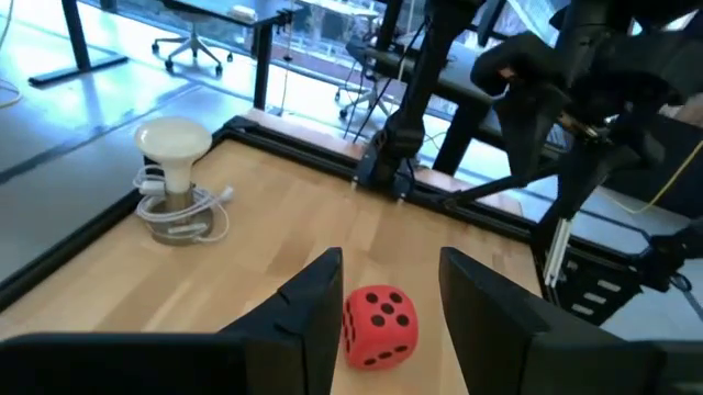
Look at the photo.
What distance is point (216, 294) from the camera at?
Approximately 49.9 centimetres

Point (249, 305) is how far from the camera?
Approximately 50.0 centimetres

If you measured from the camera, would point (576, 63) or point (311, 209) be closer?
Point (576, 63)

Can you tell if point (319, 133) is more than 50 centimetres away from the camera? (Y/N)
Y

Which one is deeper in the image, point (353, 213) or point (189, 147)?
Point (353, 213)

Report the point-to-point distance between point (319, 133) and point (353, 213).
Approximately 31.9 centimetres

